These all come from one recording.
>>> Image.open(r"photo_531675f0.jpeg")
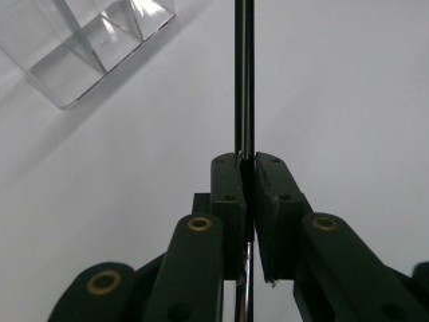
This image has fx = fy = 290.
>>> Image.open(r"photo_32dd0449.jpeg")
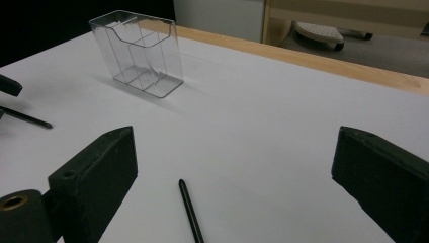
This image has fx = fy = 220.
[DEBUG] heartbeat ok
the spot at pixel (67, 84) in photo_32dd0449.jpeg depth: 388 mm.
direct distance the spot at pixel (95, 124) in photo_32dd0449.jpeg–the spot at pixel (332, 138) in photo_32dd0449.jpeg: 316 mm.
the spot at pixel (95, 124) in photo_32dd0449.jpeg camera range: 309 mm.
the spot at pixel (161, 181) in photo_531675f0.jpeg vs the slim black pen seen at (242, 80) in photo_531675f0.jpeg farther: The spot at pixel (161, 181) in photo_531675f0.jpeg.
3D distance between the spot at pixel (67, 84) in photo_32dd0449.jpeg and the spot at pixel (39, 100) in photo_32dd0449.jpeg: 51 mm.
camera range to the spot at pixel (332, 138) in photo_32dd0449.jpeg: 269 mm.
